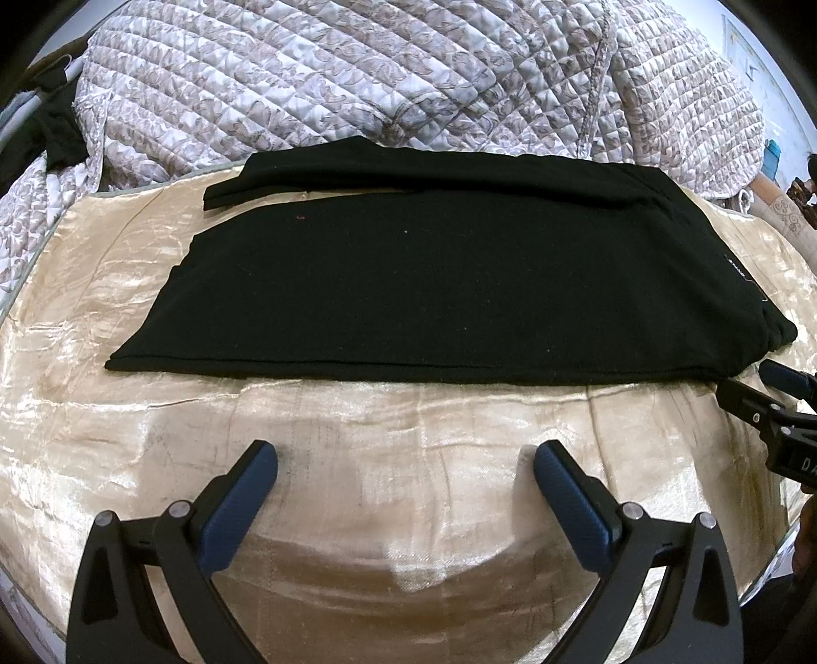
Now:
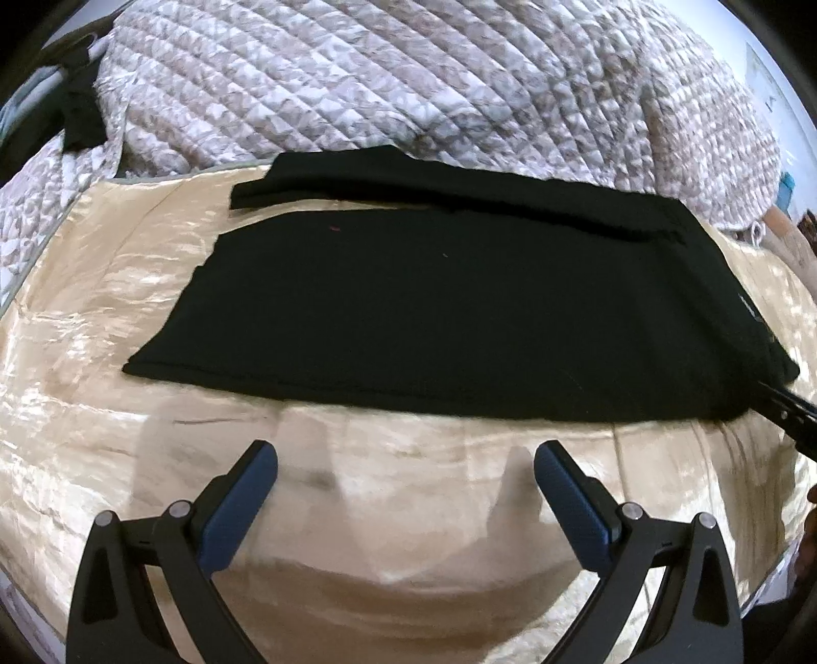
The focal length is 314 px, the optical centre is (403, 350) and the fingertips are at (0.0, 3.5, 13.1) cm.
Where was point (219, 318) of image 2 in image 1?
[191, 310]
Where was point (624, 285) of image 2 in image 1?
[600, 250]
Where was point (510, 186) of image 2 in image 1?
[478, 163]
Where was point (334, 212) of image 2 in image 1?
[301, 202]
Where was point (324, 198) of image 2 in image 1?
[293, 191]
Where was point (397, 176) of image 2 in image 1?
[361, 163]
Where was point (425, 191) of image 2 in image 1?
[393, 175]
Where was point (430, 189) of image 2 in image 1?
[399, 174]
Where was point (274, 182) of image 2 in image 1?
[244, 180]
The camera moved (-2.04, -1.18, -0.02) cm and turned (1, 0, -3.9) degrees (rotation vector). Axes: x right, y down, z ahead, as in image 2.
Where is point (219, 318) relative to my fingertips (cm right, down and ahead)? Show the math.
Same point in image 1: (191, 310)
Lens distortion: too large to triangulate
Depth by eye ~ 15.5 cm
Right of the camera ~ -10.4 cm
Down from the camera ~ -1.8 cm
From the fingertips = (right, down, depth) - fingertips = (-10.4, -1.8, 15.5) - (0.0, 3.5, 13.1) = (-10.4, -5.3, 2.4) cm
Between the fingers? no
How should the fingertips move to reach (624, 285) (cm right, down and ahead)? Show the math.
Same point in image 1: (600, 250)
Lens distortion: too large to triangulate
Depth by eye ~ 18.5 cm
Right of the camera ~ 16.2 cm
Down from the camera ~ -4.8 cm
From the fingertips = (right, down, depth) - fingertips = (16.2, -4.8, 18.5) - (0.0, 3.5, 13.1) = (16.2, -8.3, 5.4) cm
Between the fingers? no
